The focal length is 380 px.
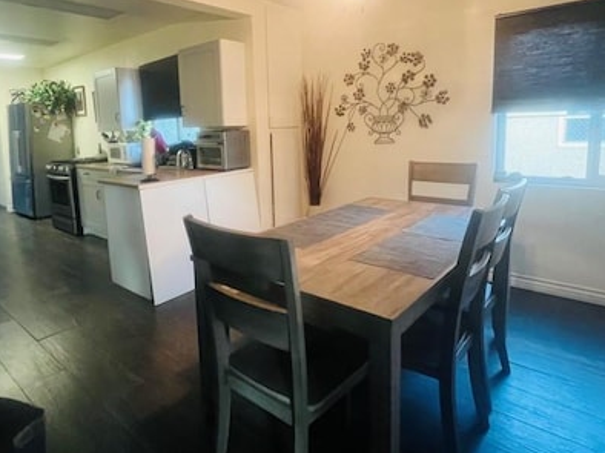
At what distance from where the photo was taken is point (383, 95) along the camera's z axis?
326 centimetres

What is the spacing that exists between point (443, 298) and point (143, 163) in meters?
2.38

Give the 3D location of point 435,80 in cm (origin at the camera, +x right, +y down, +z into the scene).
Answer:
(102, -117, 301)

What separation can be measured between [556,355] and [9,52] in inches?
246

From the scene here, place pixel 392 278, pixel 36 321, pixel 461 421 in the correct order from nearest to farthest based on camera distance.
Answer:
pixel 392 278
pixel 461 421
pixel 36 321

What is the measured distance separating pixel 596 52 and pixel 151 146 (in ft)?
10.2

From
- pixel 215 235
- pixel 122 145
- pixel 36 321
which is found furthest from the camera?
pixel 122 145

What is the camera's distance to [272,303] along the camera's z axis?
46.4 inches

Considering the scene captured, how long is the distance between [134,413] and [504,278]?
1867mm

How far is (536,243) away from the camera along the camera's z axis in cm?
298

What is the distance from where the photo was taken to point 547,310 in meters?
2.79

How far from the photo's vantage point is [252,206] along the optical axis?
347 centimetres

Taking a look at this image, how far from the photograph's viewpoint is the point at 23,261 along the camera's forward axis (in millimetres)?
3491

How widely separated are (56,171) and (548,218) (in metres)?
5.17

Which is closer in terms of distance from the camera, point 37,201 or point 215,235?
point 215,235

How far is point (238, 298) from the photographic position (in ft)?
3.96

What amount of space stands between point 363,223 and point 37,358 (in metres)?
1.98

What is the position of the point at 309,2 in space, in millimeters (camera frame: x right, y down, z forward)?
(52, -2111, 3337)

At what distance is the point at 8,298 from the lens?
2.76 metres

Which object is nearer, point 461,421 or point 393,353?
point 393,353

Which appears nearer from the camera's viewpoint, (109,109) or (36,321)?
(36,321)

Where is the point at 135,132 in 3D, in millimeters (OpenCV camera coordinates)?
(-1824, -1023, 3808)

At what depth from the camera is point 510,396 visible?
2.01 meters
